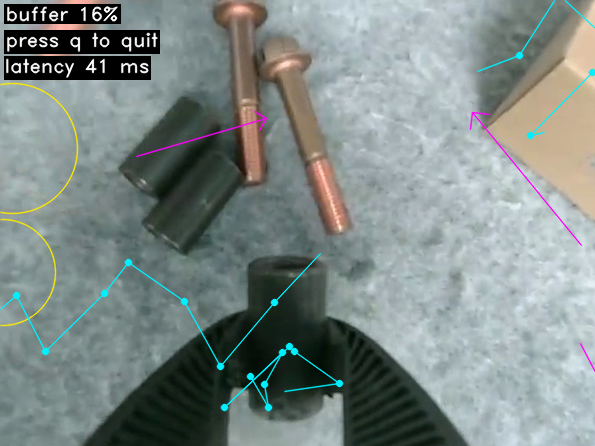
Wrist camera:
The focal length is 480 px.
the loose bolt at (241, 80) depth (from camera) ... 7.0 inches
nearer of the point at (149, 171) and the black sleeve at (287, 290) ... the black sleeve at (287, 290)
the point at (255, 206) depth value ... 6.9 inches
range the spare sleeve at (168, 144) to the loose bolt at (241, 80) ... 1.5 inches
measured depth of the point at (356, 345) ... 4.5 inches
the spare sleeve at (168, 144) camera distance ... 6.5 inches
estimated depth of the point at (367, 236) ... 7.0 inches
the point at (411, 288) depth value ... 6.9 inches
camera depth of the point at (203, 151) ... 6.7 inches
